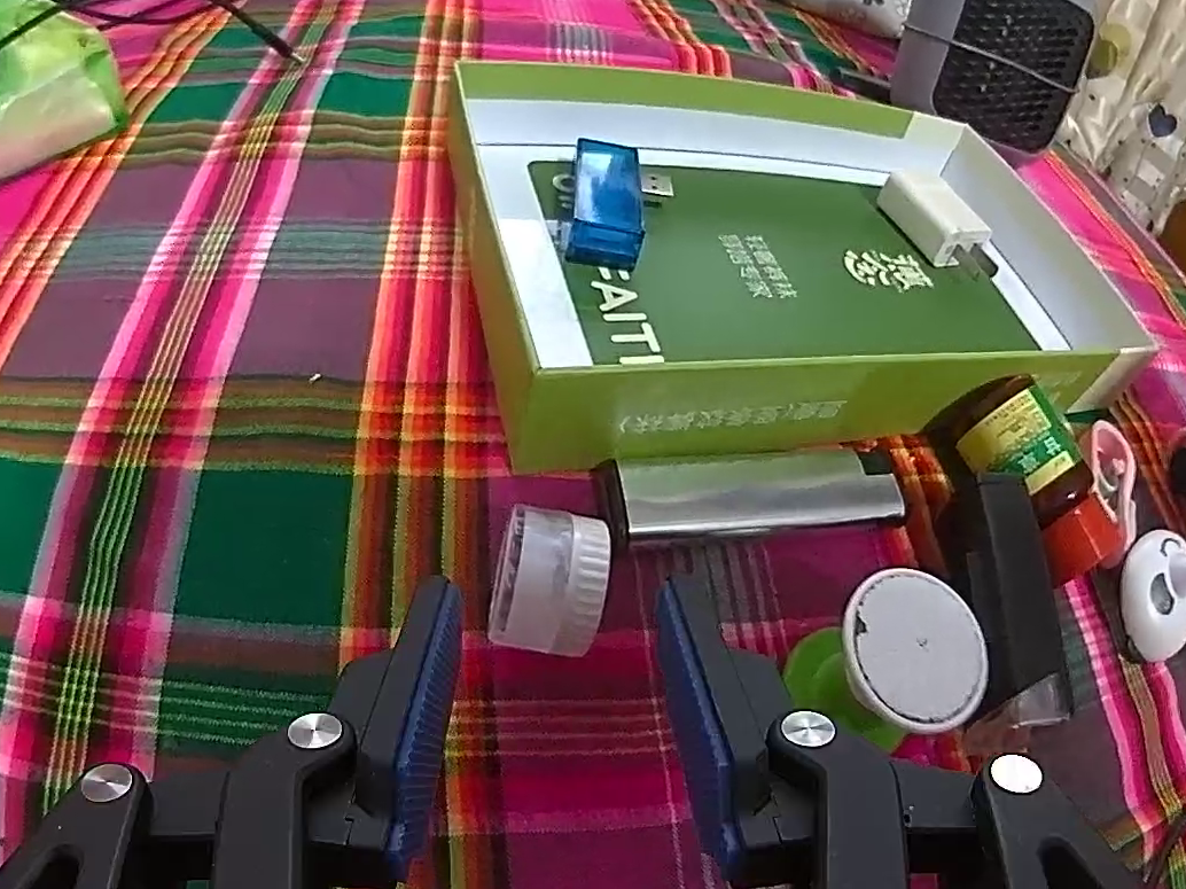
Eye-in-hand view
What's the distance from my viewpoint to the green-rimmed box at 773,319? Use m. 0.207 m.
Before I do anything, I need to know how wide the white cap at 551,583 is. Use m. 0.020 m.
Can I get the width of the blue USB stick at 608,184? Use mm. 22 mm.
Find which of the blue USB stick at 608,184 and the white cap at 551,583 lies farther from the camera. The blue USB stick.
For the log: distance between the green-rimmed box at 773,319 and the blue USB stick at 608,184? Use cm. 6.6 cm.
